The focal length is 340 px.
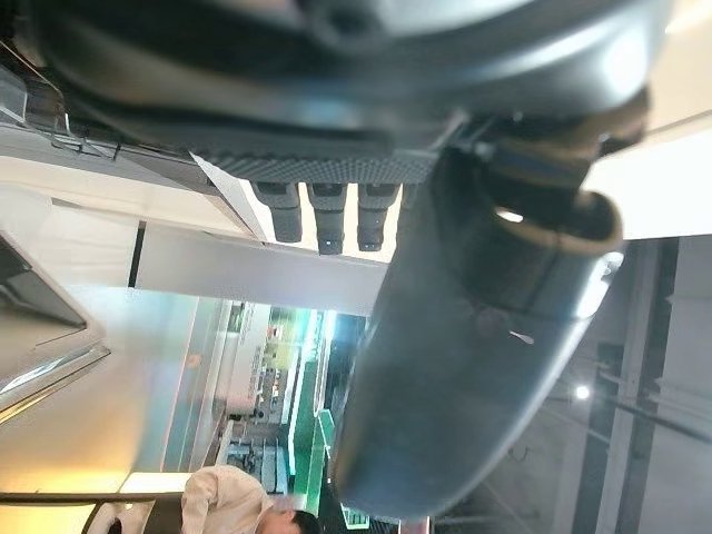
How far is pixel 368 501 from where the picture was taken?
0.290ft

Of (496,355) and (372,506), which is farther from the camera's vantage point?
(372,506)

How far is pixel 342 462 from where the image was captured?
90 mm

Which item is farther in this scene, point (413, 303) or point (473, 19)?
point (413, 303)

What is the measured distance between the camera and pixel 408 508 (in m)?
0.085

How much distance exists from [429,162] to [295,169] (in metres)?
0.030

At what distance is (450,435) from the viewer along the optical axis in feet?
0.234

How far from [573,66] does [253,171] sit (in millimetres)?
64

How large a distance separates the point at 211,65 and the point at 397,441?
0.257 feet

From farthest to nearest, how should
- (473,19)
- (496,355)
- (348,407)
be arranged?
(348,407)
(496,355)
(473,19)

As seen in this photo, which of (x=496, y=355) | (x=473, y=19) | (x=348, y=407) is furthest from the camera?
(x=348, y=407)

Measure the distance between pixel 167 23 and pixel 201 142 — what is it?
23 mm

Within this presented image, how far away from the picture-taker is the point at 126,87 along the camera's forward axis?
0.052 meters

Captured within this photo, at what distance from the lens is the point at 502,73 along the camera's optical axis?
0.046m

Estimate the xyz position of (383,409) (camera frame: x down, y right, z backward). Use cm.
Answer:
(2.8, 0.3, -7.4)

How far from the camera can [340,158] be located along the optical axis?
69mm

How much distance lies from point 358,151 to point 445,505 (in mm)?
84

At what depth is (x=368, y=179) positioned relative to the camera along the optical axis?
7.7cm

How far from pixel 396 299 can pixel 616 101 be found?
47mm

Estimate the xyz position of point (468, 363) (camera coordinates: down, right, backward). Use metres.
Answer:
(0.015, 0.018, -0.062)

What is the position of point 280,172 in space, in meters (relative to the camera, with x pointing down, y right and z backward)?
(-0.025, -0.021, -0.078)

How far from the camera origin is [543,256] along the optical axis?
5.3 centimetres
